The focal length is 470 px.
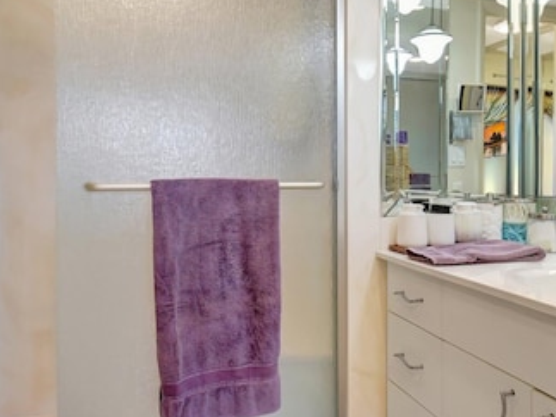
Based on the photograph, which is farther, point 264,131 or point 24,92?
point 24,92

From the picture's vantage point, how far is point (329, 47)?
4.76 ft

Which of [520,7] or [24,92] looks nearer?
[520,7]

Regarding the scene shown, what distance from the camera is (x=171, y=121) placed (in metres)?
1.32

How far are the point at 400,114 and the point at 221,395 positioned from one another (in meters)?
1.07

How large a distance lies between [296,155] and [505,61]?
85cm

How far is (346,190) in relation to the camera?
4.85ft

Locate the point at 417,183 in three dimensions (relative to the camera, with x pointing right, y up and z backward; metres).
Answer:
(0.52, 0.10, -1.69)

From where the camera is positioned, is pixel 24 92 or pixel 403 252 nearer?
pixel 403 252

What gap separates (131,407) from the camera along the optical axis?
1360 mm

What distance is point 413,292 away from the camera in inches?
52.2

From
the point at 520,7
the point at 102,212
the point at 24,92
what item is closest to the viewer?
the point at 102,212

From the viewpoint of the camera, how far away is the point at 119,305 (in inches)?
52.3

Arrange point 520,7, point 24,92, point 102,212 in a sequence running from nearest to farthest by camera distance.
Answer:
point 102,212 → point 520,7 → point 24,92

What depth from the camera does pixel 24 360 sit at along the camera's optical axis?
2076 millimetres

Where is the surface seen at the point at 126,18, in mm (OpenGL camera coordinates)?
(-404, 517, -1271)

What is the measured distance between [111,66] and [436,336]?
112 cm

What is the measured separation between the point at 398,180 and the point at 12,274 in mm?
1616

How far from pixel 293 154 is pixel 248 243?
1.03 ft

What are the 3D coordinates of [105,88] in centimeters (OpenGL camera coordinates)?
(-45, 32, -127)

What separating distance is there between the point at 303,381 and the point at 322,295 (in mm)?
279

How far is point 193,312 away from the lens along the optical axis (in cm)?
131

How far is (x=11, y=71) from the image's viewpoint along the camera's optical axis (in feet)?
6.48
